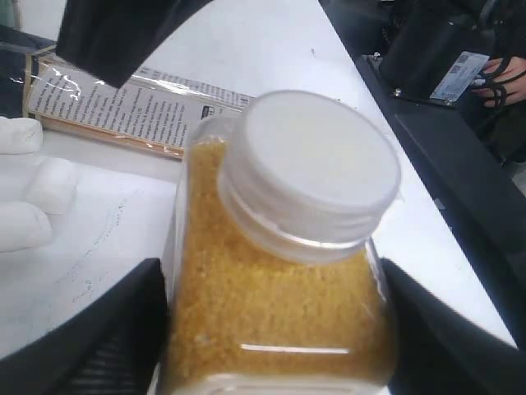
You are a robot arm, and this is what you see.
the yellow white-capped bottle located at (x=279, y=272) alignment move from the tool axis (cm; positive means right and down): +0, -2
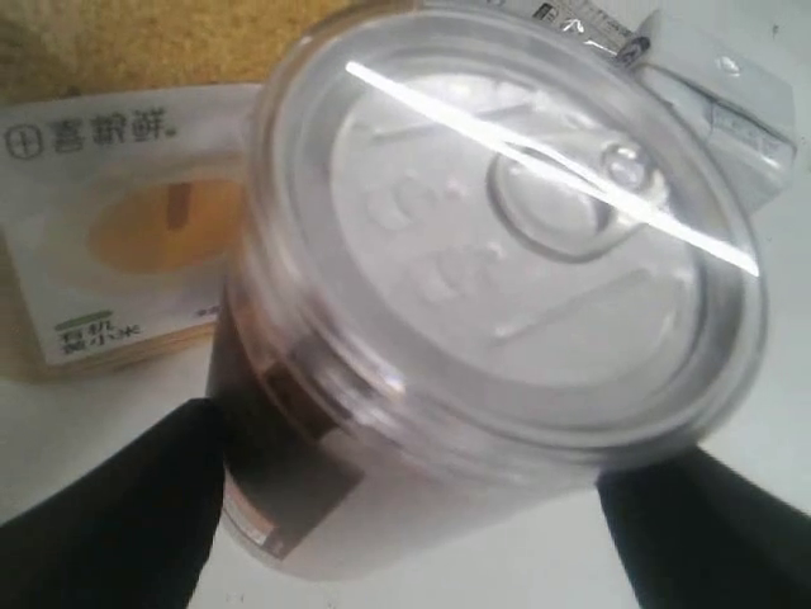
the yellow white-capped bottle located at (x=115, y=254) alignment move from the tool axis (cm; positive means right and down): -6, -3
